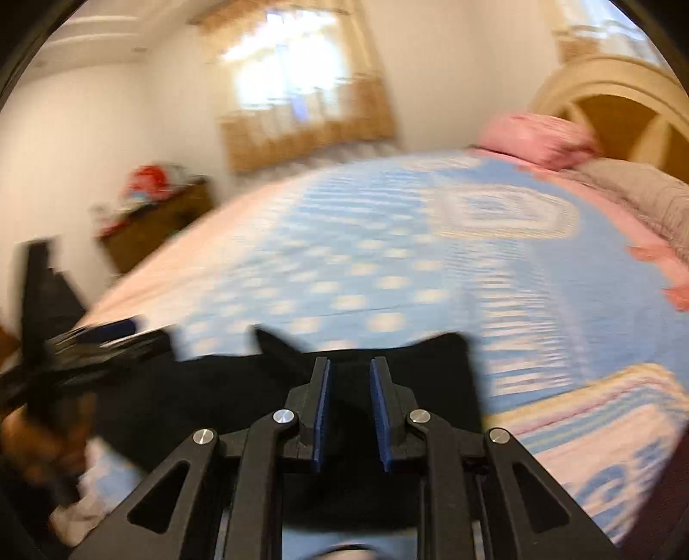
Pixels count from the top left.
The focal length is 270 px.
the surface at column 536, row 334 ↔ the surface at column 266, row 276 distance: 15.8 inches.
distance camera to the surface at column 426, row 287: 12.3 inches.
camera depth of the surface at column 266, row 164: 85.5 inches.
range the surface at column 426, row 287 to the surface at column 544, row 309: 5.8 inches.
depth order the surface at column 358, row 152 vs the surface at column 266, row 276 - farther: The surface at column 358, row 152.
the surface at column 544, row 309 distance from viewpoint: 9.1 inches.
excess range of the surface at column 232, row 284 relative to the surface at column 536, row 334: 9.3 inches.
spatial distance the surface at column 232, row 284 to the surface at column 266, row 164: 85.7 inches.
